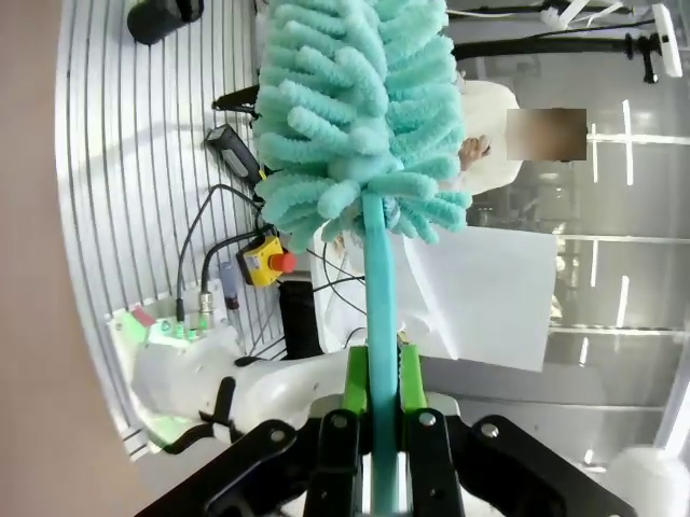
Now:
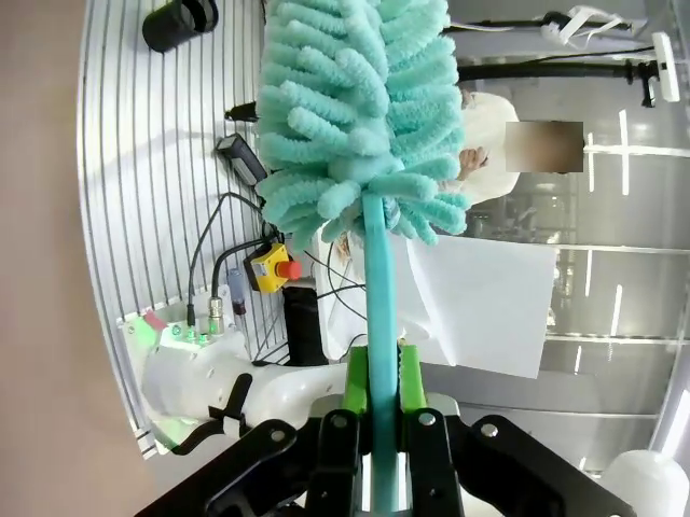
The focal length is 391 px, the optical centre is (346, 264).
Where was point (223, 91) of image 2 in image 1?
[212, 81]
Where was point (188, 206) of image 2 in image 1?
[177, 199]
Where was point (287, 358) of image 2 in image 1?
[284, 353]
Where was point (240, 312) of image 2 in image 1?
[233, 307]
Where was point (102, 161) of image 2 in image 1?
[88, 155]
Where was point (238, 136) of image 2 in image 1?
[228, 126]
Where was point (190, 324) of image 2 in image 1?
[179, 320]
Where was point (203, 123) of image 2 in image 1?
[192, 115]
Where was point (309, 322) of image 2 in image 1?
[308, 317]
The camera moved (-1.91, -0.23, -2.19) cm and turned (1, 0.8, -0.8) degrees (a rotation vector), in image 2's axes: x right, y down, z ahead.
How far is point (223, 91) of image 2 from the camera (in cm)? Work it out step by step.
In image 1: (212, 81)
Lens distortion: too large to triangulate
Estimated depth ≈ 67.2 cm
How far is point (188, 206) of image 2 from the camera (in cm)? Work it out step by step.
In image 1: (177, 199)
Lens distortion: too large to triangulate
Estimated depth ≈ 62.1 cm
